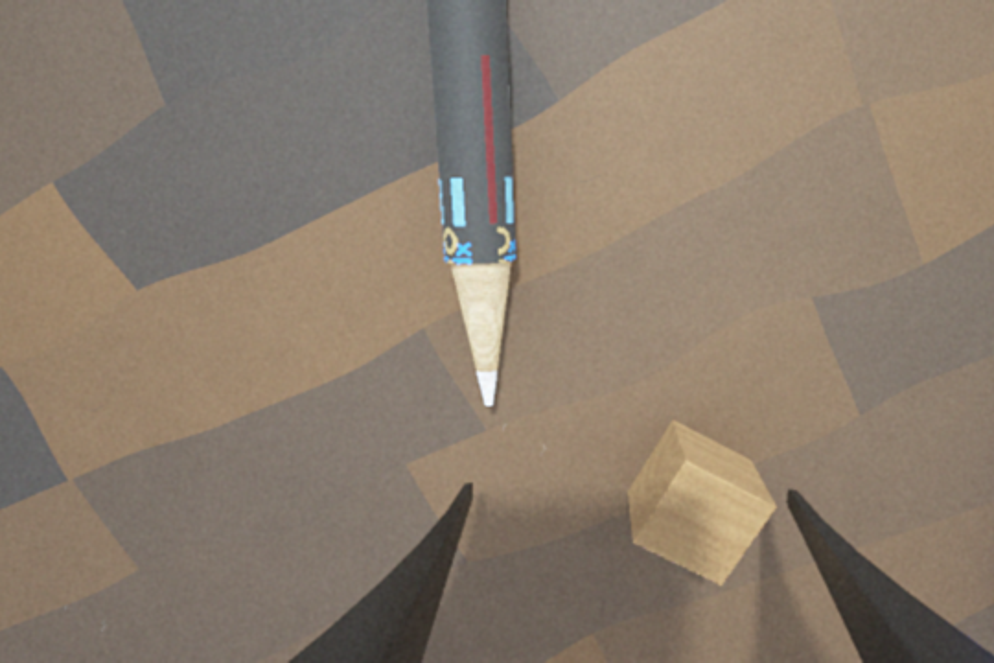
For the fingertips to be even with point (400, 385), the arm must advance 22 millimetres.
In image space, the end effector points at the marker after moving up.
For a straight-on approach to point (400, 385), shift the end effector 67 millimetres to the left and 22 millimetres up.
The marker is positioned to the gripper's left.
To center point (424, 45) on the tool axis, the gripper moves 54 millimetres to the left and 115 millimetres up.
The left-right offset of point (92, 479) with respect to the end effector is 169 millimetres to the left.
